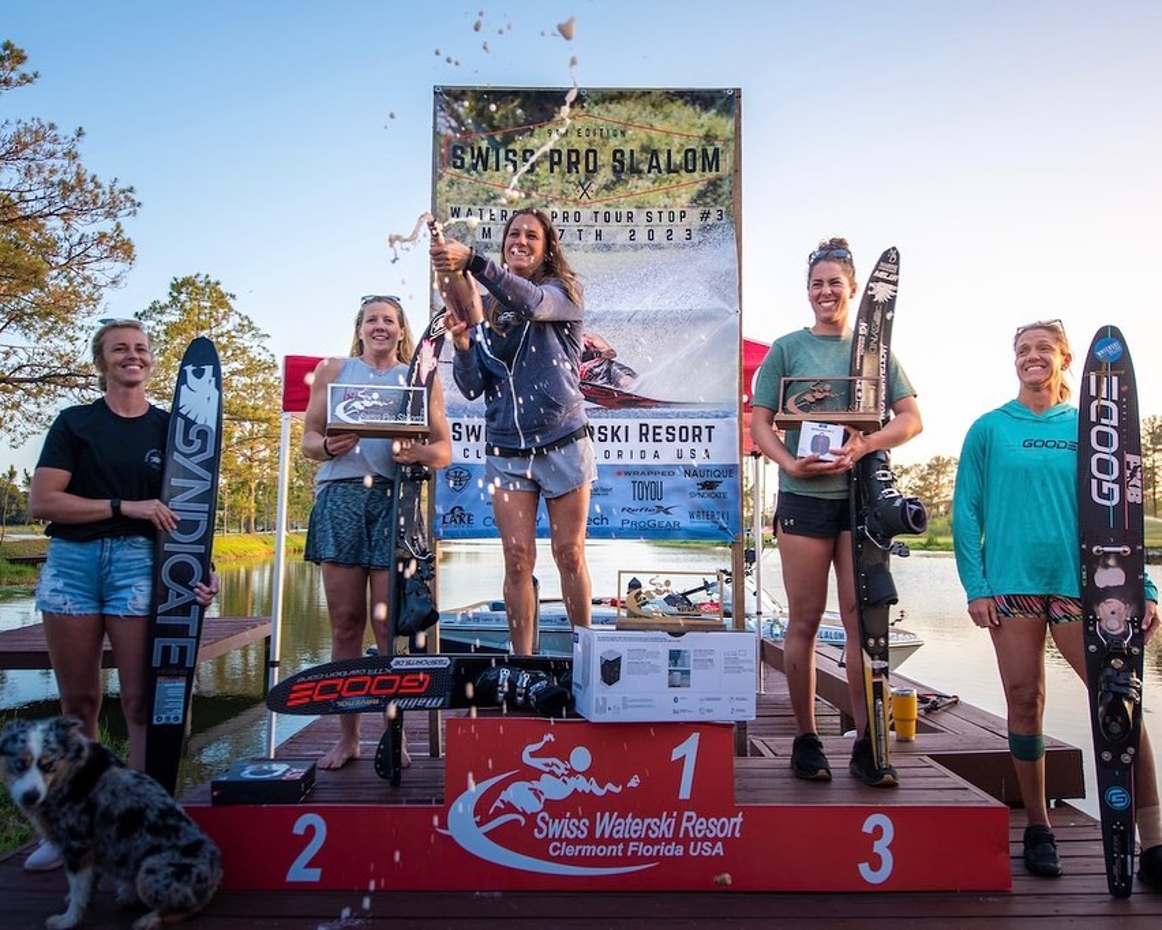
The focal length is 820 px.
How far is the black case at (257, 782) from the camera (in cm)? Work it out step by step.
Edge pixels: (210, 783), (315, 782)
Actual span ≈ 29.9 cm
Span in the image = √((315 - 210)² + (783 - 782)²) = 105 px
Depth = focal length × actual span / span in the image = 820 × 29.9 / 105 = 233.5 cm
